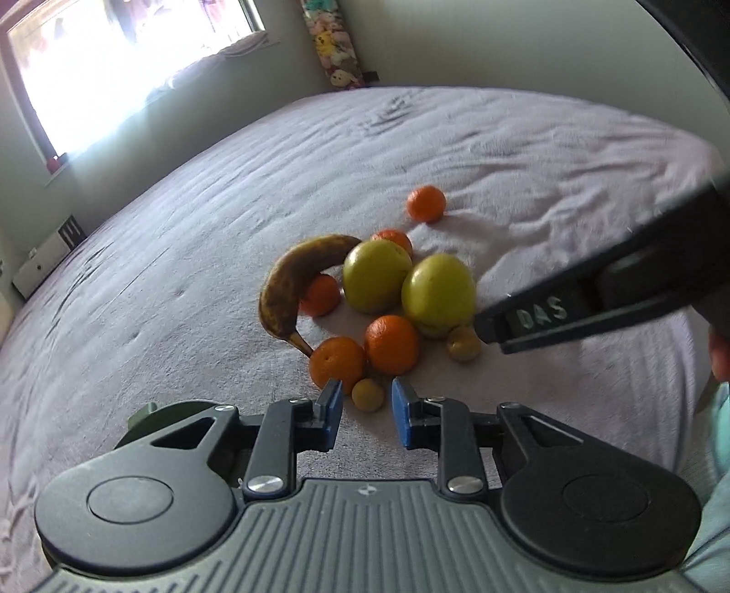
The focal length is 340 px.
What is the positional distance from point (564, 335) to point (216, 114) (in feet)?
7.904

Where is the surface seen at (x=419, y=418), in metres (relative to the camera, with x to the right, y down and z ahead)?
(0.017, 0.037, 0.105)

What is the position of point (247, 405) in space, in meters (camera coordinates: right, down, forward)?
(-0.108, 0.092, 0.287)

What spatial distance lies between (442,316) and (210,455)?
8.27 inches

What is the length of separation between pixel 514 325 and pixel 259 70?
2.512 metres

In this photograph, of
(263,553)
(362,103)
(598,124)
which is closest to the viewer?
(263,553)

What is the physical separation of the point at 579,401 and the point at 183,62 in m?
2.605

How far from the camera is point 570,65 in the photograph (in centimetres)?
106.0

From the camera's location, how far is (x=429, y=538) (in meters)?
0.048

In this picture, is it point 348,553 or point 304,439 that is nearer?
point 348,553

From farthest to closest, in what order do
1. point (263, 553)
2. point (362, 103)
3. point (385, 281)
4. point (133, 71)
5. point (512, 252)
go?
point (133, 71)
point (362, 103)
point (512, 252)
point (385, 281)
point (263, 553)

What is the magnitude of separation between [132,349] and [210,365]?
0.634ft

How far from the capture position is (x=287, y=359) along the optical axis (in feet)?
1.040

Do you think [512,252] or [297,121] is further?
[297,121]

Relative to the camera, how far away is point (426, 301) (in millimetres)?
256

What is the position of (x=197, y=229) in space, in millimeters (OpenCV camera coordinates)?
(-350, -157, 634)

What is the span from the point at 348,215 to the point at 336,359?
0.256m

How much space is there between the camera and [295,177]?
2.080 feet

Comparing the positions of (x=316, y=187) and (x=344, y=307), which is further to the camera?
(x=316, y=187)

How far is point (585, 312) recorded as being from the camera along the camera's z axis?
0.226 ft

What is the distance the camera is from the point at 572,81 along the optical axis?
110.9cm

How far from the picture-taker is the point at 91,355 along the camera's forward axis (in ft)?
1.485

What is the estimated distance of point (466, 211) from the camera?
0.389 meters
